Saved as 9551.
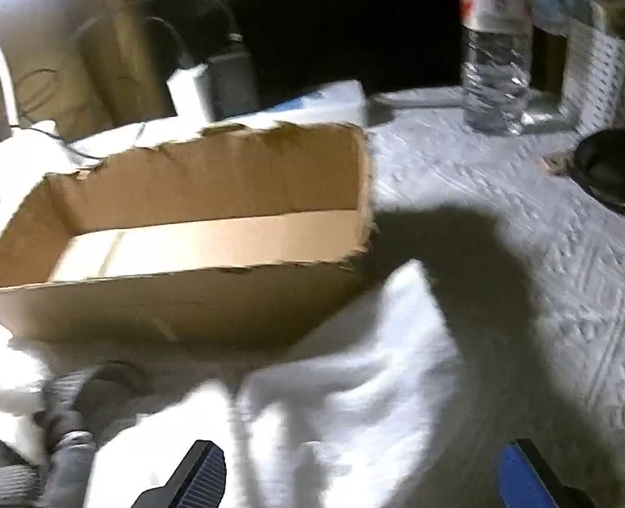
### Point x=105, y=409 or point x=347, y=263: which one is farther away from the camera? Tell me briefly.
That's point x=105, y=409.

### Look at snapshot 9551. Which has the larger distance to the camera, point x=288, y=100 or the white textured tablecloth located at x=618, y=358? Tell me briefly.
point x=288, y=100

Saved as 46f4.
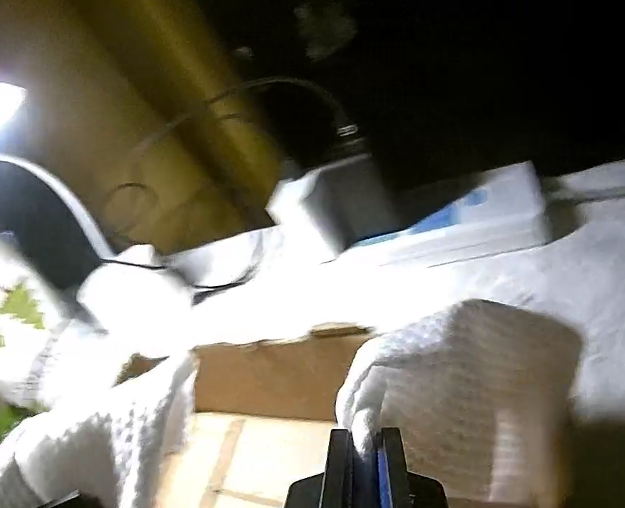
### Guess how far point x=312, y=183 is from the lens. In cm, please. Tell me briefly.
It's about 30.6 centimetres away.

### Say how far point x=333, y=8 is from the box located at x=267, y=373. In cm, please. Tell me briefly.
roughly 39.4 centimetres

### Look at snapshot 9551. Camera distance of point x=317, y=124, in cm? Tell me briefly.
27.7 centimetres, roughly.

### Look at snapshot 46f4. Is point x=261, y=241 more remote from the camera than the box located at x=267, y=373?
Yep.

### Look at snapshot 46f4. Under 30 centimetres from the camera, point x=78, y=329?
Nope.

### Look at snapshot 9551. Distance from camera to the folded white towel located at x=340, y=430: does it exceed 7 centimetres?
Yep.

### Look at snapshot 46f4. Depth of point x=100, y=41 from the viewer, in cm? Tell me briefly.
It's 43.5 centimetres away.

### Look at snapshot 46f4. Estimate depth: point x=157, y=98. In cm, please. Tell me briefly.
Depth: 49.6 centimetres.

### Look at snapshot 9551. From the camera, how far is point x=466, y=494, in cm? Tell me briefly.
16.3 centimetres or so.

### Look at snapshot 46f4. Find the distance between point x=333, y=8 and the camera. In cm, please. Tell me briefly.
Point x=333, y=8 sits about 43.1 centimetres away.

